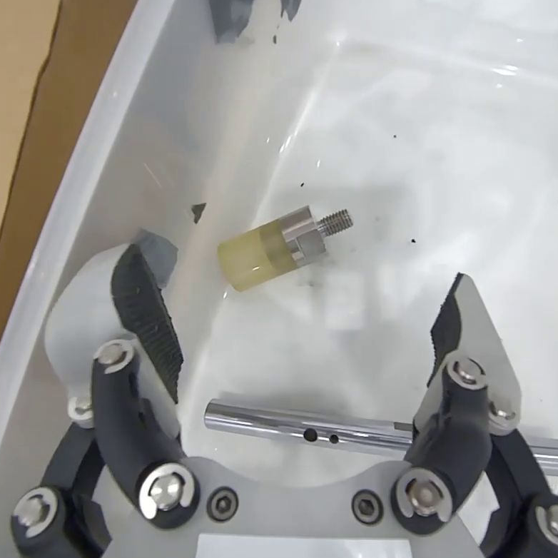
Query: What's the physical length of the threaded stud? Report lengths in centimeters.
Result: approximately 6.4 cm
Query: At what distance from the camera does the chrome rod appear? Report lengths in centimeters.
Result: approximately 15.3 cm
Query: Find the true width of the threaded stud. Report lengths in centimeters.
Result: approximately 2.5 cm
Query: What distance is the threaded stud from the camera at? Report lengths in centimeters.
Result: approximately 15.4 cm
